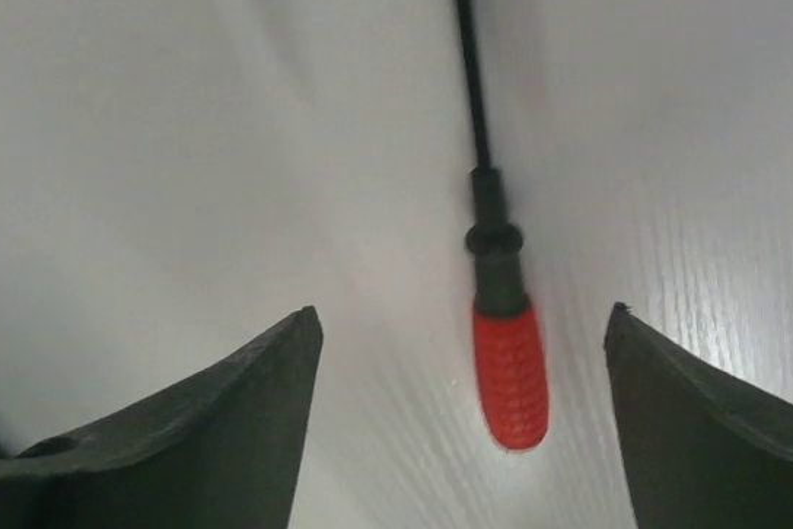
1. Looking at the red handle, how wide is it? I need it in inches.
It's about 0.8 in across.
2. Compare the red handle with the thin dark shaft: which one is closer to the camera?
Closer: the thin dark shaft
